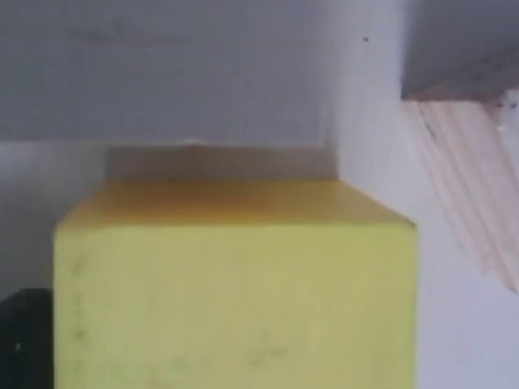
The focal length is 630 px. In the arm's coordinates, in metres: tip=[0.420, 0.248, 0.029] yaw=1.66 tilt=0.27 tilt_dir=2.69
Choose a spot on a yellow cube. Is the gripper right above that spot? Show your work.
Yellow cube: pixel (233, 341)
Spot straight below the gripper: (315, 332)
Offset right in the picture ≈ -0.016 m
Offset up in the picture ≈ 0.003 m
Picture right, in the arm's axes = (cos(yaw), sin(yaw)) = (cos(1.66), sin(1.66)) = (-0.089, 0.996)
Picture up, in the arm's axes = (-sin(yaw), cos(yaw)) = (-0.996, -0.089)
Move = offset right × picture right + offset up × picture up = -0.016 × (-0.089, 0.996) + 0.003 × (-0.996, -0.089) = (-0.002, -0.016) m
Target = tip + move = (0.420, 0.248) + (-0.002, -0.016) = (0.418, 0.232) m
Distance to move = √((-0.002)² + (-0.016)²) = 0.016 m
Lined up (within 0.02 m)? 0.016 < 0.02, so yes
